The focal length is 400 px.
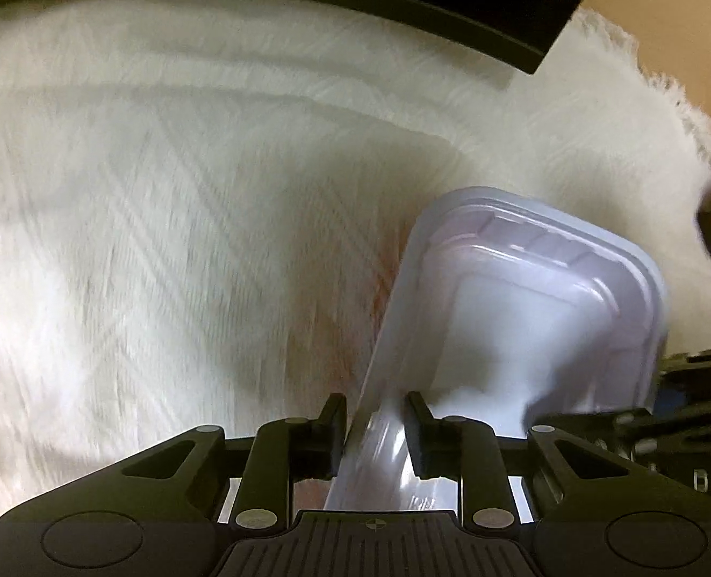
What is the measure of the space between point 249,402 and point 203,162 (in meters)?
0.099

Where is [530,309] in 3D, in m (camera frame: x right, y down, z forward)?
(0.074, 0.009, 0.160)

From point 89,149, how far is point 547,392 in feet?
0.755

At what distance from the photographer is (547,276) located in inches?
6.17

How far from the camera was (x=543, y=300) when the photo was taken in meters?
0.159

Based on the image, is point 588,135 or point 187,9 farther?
point 588,135

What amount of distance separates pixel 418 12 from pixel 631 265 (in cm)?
15.8

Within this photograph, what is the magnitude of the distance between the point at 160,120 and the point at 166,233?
0.176ft

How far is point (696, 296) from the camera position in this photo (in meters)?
0.304

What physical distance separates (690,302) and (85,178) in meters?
0.475

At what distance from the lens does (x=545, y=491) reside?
0.220ft

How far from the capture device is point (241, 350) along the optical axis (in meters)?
0.149

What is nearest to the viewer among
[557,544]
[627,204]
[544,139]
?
[557,544]

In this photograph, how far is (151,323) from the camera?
139mm

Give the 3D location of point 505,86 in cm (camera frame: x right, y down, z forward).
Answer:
(9.9, -13.7, 23.3)

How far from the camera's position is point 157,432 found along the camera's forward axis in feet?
0.431

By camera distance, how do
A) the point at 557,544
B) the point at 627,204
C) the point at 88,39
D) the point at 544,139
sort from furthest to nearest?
the point at 627,204 > the point at 544,139 > the point at 88,39 > the point at 557,544

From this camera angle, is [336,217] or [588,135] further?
[588,135]

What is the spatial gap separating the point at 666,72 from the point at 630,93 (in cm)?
8.2

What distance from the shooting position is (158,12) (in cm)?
15.6

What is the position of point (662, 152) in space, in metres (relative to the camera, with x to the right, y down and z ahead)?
(0.295, -0.138, 0.291)

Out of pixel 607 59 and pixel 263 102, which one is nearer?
pixel 263 102

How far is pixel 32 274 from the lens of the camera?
12.5cm
